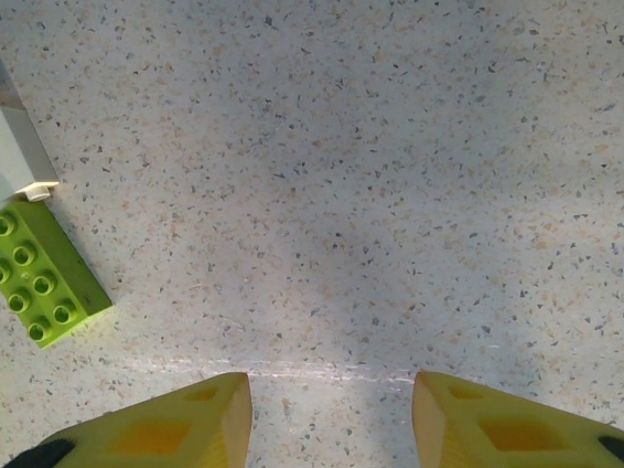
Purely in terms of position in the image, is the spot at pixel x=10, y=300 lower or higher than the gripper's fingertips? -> Higher.
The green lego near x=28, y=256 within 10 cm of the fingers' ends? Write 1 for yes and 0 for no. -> 0
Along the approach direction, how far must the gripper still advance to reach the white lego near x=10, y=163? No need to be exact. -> 12 cm.
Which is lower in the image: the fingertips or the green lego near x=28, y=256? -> The fingertips.
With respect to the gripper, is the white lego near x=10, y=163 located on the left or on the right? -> Left.
